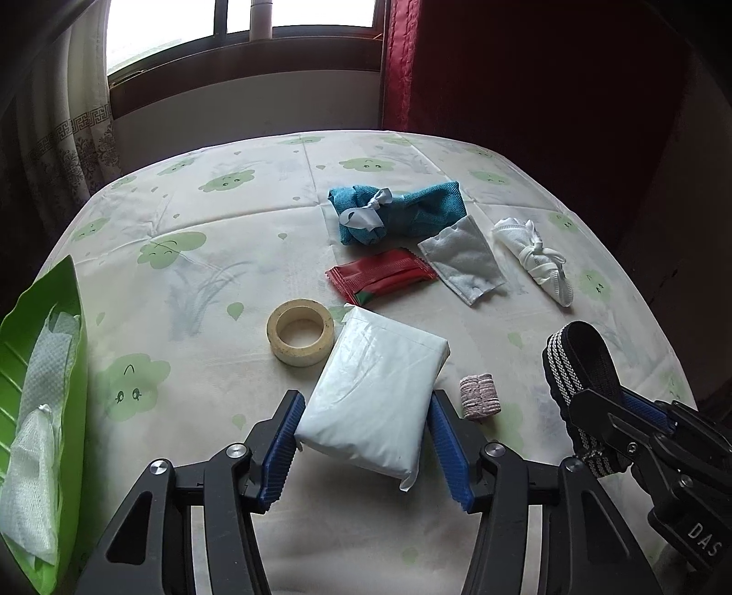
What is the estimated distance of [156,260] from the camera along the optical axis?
0.181 meters

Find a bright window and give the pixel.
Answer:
[238, 23]

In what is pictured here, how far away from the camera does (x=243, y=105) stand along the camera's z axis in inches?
21.64

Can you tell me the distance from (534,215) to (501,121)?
0.435m

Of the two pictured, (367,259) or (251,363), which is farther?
(367,259)

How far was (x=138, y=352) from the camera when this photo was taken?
13.4 cm

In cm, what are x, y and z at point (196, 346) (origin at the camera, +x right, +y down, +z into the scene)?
(-10.1, 1.4, 14.4)

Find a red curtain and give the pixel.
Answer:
(398, 63)

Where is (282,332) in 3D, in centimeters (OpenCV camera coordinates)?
(-4.7, 0.5, 15.1)

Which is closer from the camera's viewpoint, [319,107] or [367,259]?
[367,259]

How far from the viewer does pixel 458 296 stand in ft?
0.618

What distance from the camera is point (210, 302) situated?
0.536 ft

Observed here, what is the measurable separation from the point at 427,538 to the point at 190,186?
0.382 metres

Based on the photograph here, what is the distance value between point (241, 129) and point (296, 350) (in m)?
0.793

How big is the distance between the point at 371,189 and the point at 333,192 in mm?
33

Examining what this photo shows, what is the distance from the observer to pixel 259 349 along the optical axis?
14.9 centimetres

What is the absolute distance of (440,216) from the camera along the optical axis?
0.651 feet

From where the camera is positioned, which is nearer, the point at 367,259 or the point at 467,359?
the point at 467,359

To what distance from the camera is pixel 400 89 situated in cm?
48.1

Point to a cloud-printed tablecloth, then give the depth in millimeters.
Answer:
[219, 256], 189 millimeters
